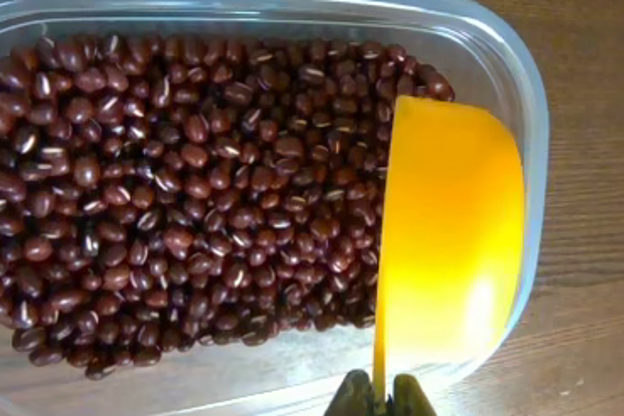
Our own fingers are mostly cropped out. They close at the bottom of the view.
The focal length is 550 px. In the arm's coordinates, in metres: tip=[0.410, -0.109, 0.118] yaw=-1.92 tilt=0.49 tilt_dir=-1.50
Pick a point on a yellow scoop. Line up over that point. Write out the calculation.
Yellow scoop: at (454, 185)
Going straight down, the gripper lands at: (273, 259)
Offset right in the picture ≈ 0.017 m
Offset up in the picture ≈ 0.035 m
Picture right, in the arm's axes = (cos(yaw), sin(yaw)) = (cos(-1.92), sin(-1.92)) = (-0.342, -0.940)
Picture up, in the arm's axes = (-sin(yaw), cos(yaw)) = (0.940, -0.342)
Move = offset right * picture right + offset up * picture up = 0.017 * (-0.342, -0.940) + 0.035 * (0.940, -0.342) = (0.027, -0.028) m
Target = tip + move = (0.410, -0.109) + (0.027, -0.028) = (0.437, -0.137) m
Distance to move = sqrt(0.027^2 + (-0.028)^2) = 0.039 m
Lined up to begin with (within 0.02 m)? 0.039 >= 0.02, so no
